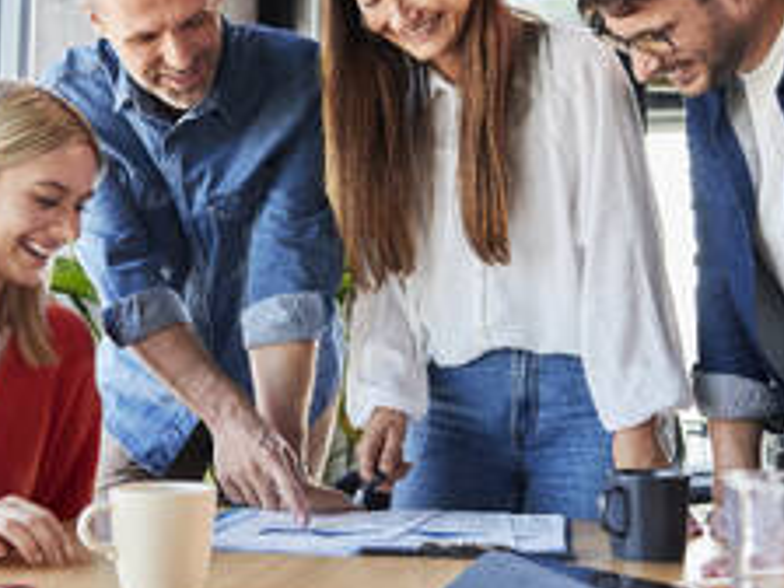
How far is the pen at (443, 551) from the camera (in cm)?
118.0
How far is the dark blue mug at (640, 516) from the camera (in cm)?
115.6
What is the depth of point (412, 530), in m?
1.302
